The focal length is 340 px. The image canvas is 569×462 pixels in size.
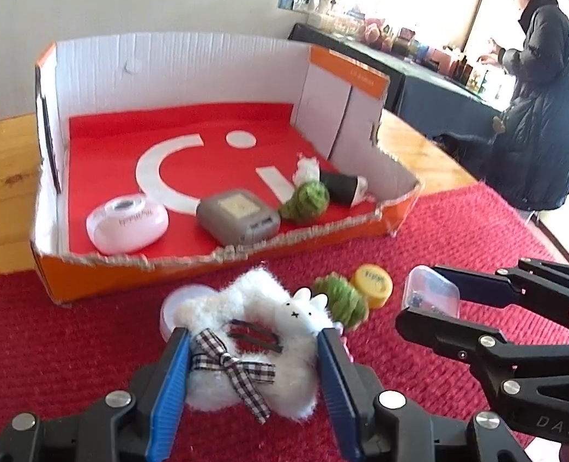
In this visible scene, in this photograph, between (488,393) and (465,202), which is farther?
(465,202)

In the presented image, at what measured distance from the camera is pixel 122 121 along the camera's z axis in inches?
11.79

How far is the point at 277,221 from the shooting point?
229 mm

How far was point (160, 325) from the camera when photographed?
0.169 m

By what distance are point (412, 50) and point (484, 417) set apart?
5.187 ft

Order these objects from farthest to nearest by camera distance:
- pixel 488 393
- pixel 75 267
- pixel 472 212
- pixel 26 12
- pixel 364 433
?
pixel 26 12
pixel 472 212
pixel 75 267
pixel 488 393
pixel 364 433

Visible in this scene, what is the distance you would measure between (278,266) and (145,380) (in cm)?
15.3

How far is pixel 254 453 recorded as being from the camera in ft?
0.434

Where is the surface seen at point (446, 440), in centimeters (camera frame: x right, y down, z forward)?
(4.1, 5.0, 6.4)

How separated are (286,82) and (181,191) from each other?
0.645 ft

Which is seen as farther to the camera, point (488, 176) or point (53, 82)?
point (488, 176)

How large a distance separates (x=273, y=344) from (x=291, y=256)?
125 millimetres

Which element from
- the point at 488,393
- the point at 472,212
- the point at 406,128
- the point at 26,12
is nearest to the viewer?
the point at 488,393

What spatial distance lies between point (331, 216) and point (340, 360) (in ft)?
0.608

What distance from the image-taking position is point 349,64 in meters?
0.302

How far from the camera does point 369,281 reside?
0.220 meters

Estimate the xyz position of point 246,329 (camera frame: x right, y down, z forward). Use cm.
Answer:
(-1.4, 3.7, 12.0)

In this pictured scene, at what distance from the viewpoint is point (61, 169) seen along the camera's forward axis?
9.55 inches

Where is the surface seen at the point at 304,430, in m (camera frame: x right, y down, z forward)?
(0.012, 0.100, 0.147)

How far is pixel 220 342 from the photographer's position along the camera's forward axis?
10.8 cm

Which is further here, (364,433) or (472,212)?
(472,212)

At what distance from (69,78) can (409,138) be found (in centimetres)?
49.5

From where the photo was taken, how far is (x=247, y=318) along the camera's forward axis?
0.120 m
